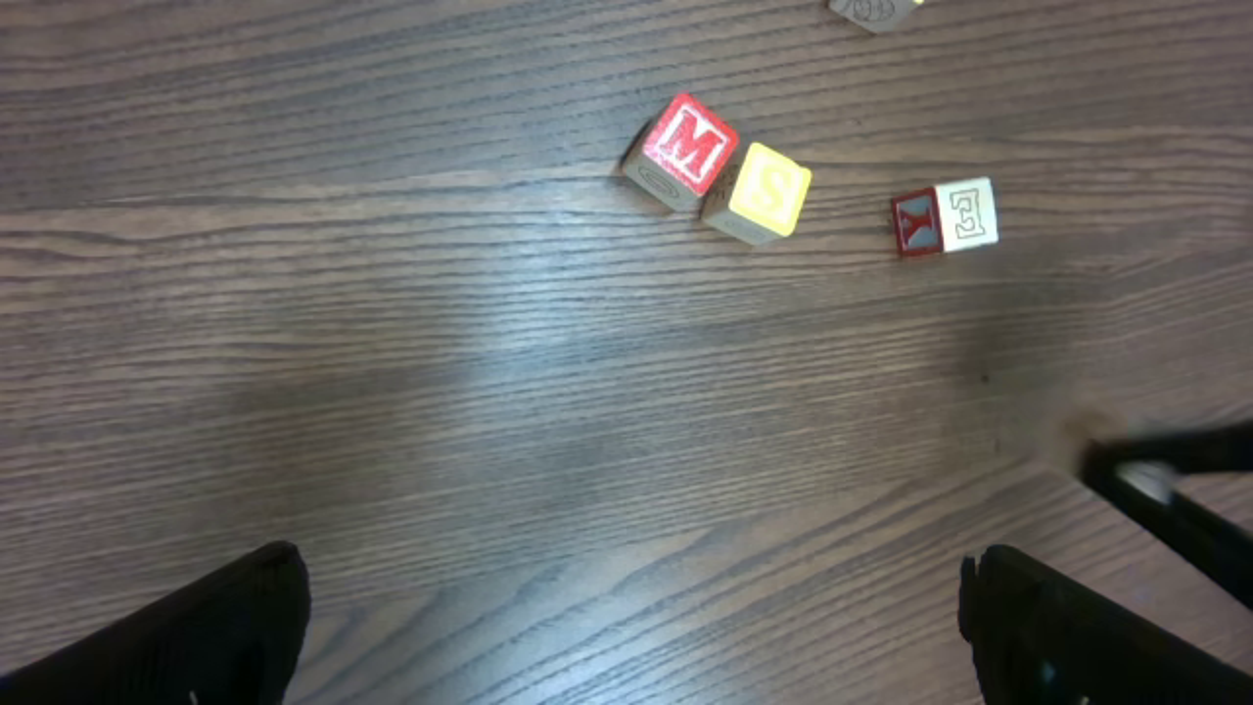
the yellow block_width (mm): 28
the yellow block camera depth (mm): 254
